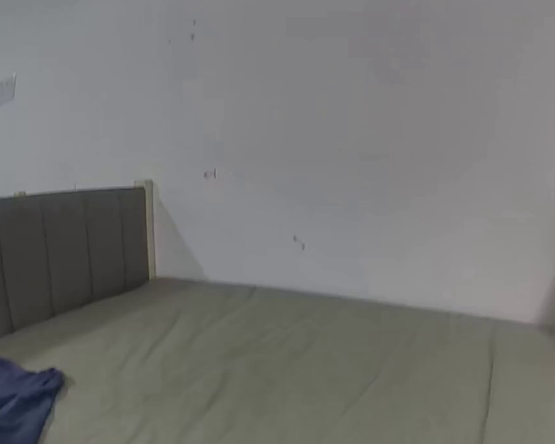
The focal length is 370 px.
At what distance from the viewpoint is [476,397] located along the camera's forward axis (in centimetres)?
54.4

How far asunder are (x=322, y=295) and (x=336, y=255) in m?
0.14

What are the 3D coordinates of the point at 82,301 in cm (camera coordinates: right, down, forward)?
(-60.9, 22.6, 102.0)

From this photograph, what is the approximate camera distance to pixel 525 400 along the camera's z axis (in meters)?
0.52

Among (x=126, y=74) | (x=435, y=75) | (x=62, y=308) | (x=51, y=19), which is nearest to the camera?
(x=62, y=308)

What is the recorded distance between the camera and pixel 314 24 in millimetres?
1139

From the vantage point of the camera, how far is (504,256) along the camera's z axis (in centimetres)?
99.5

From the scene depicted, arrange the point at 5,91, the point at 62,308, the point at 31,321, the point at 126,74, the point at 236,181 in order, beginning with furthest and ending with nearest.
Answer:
1. the point at 5,91
2. the point at 126,74
3. the point at 236,181
4. the point at 62,308
5. the point at 31,321

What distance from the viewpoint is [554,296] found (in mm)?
940

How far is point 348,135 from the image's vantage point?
3.723 feet

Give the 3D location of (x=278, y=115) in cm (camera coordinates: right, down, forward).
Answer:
(0.5, -35.6, 120.4)

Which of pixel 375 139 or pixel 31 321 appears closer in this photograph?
pixel 31 321

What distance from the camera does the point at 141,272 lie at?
1.30 meters

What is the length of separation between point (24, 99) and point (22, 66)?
20.4 cm

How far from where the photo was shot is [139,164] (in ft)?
4.59

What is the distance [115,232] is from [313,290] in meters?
0.70

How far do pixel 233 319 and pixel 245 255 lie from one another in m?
0.39

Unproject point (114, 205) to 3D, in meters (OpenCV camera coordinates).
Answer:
(-0.549, -0.074, 1.176)

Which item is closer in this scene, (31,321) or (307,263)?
(31,321)

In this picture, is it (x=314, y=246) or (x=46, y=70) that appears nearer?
(x=314, y=246)

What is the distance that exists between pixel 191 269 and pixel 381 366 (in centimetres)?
87.8

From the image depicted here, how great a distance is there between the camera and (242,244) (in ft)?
4.20

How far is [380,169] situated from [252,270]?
0.55 meters
